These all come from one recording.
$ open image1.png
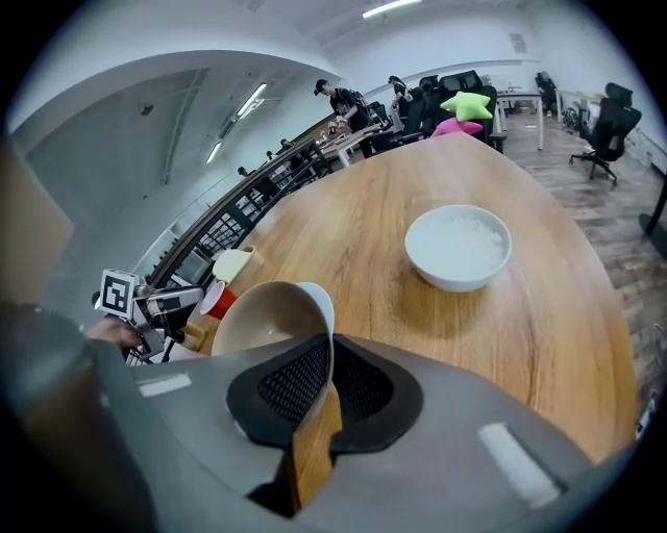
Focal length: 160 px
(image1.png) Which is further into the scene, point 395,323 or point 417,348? point 395,323
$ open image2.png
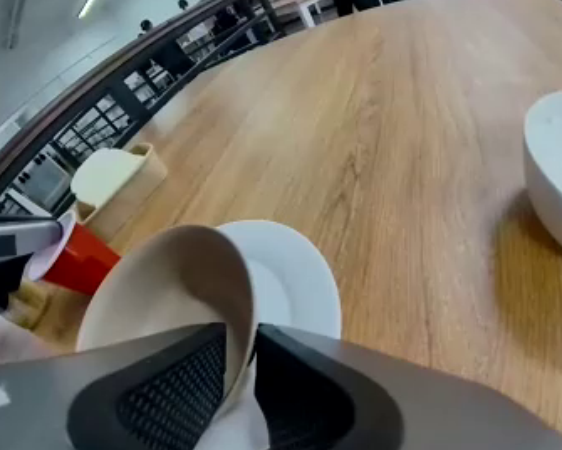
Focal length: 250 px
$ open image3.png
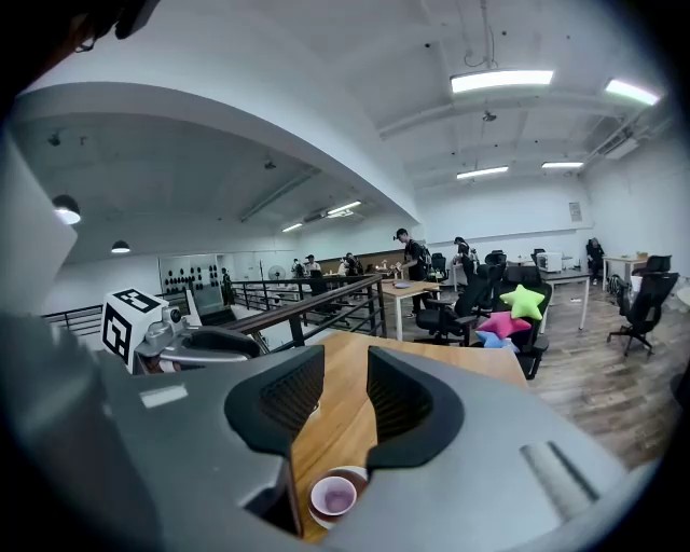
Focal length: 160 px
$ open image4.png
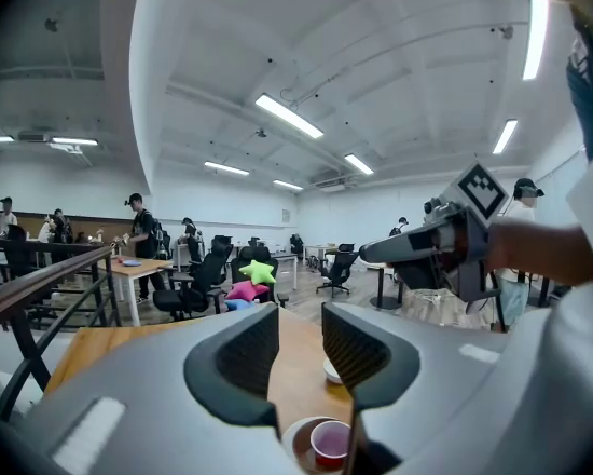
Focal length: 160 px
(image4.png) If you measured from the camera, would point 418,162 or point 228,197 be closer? point 418,162
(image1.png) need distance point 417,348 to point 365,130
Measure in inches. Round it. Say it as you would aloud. ninety-four inches
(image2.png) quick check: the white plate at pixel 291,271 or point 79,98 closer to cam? the white plate at pixel 291,271
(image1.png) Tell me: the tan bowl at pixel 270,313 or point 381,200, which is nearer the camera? the tan bowl at pixel 270,313
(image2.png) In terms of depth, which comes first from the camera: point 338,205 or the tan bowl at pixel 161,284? the tan bowl at pixel 161,284
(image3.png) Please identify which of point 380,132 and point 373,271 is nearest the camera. point 380,132
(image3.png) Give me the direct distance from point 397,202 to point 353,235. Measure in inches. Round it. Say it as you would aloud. one hundred forty-three inches
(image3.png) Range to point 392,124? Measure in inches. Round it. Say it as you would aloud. eighty-six inches
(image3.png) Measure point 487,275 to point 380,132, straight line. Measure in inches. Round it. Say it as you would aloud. one hundred twelve inches
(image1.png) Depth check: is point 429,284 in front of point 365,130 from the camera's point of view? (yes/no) yes
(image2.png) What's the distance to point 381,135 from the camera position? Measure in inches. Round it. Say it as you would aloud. eight inches
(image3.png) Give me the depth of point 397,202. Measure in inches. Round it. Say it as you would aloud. one hundred ten inches
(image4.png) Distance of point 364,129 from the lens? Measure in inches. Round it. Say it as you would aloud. one hundred twenty-four inches
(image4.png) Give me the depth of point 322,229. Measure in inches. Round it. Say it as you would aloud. two hundred forty-two inches
